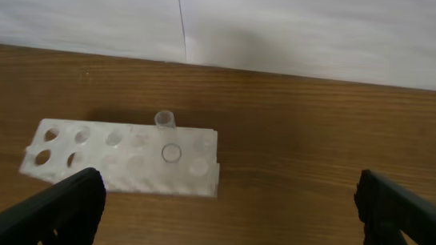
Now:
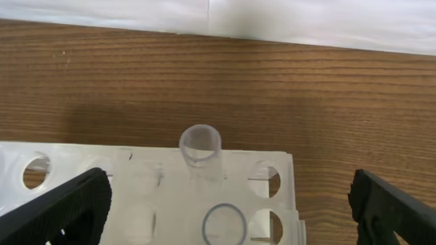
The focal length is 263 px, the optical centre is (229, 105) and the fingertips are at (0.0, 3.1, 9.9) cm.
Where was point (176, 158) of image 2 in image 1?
[155, 131]
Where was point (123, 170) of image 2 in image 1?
[128, 136]
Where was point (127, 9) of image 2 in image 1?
[131, 45]
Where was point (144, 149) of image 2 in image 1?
[138, 126]
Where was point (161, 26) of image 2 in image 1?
[153, 56]
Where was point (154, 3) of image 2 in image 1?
[146, 42]
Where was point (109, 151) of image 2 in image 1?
[120, 127]
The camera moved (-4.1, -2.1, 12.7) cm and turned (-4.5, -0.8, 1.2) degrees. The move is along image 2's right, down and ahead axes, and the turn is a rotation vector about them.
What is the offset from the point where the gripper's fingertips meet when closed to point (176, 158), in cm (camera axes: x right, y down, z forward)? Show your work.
In image 1: (155, 131)
Lens distortion: small
Corrected for the turn = (155, 131) rotated by (4.5, 0.8, -1.2) degrees = (160, 112)
Shift in y = 112 − 158 = -46 px
Pixels from centre = 112 − 105 = 7 px
Depth = (focal length × move down − pixels from centre × move ahead) / shift = (263 × (-2.1) − 7 × 12.7) / (-46) = (-552.3 − 88.9) / (-46) = -641.2 / (-46) = 13.9 cm
Right of the camera = (x − centre x) × depth / focal length = (176 − 229) × 13.9 / 263 = -2.8 cm
Down from the camera = (y − centre y) × depth / focal length = (158 − 105) × 13.9 / 263 = 2.8 cm
From the fingertips = (right, down, depth) − fingertips = (-2.8, 2.8, 13.9) − (0.0, 3.1, 9.9) = (-2.8, -0.3, 4.0) cm
Between the fingers? no
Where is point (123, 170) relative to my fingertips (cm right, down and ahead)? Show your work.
In image 1: (128, 136)
Lens distortion: small
Corrected for the turn = (128, 136) rotated by (4.5, 0.8, -1.2) degrees = (133, 117)
Shift in y = 117 − 170 = -53 px
Pixels from centre = 117 − 105 = 12 px
Depth = (focal length × move down − pixels from centre × move ahead) / shift = (263 × (-2.1) − 12 × 12.7) / (-53) = (-552.3 − 152.4) / (-53) = -704.7 / (-53) = 13.3 cm
Right of the camera = (x − centre x) × depth / focal length = (123 − 229) × 13.3 / 263 = -5.4 cm
Down from the camera = (y − centre y) × depth / focal length = (170 − 105) × 13.3 / 263 = 3.3 cm
From the fingertips = (right, down, depth) − fingertips = (-5.4, 3.3, 13.3) − (0.0, 3.1, 9.9) = (-5.4, 0.2, 3.4) cm
Between the fingers? no
